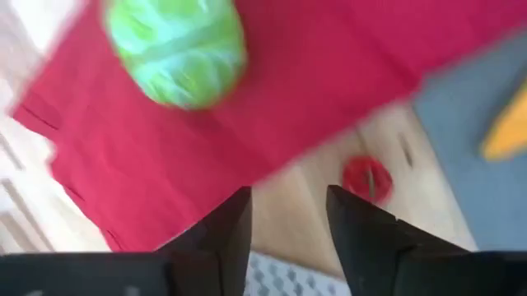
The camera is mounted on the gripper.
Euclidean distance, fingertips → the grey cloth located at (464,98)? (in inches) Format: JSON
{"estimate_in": 3.0}

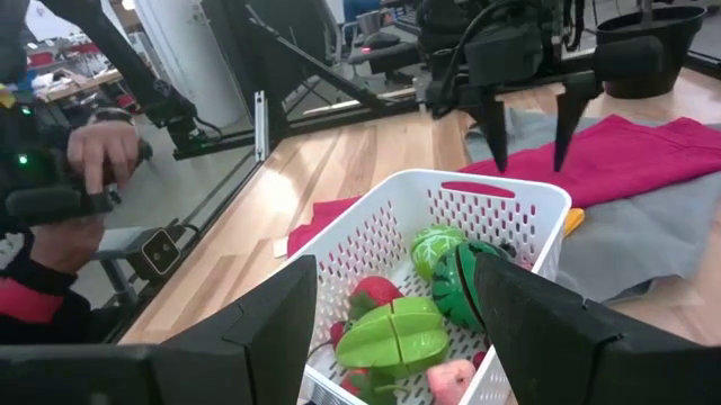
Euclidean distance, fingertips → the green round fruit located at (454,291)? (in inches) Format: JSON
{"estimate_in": 6.3}

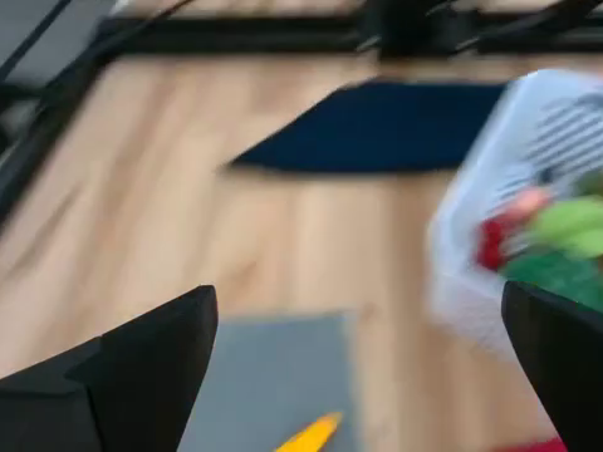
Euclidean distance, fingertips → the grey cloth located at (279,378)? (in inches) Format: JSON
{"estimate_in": 6.4}

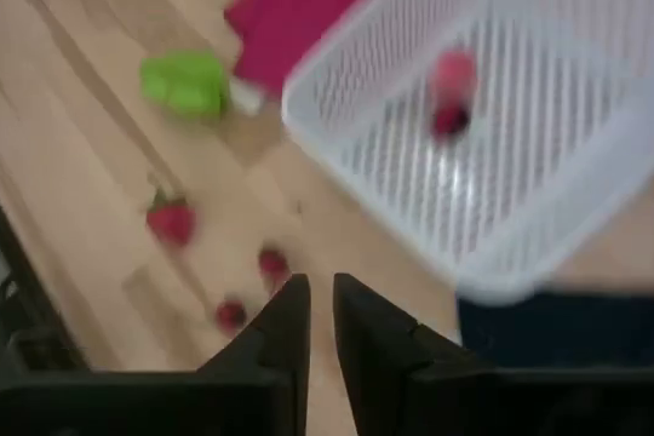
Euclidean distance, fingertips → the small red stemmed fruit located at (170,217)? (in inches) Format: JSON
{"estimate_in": 7.7}

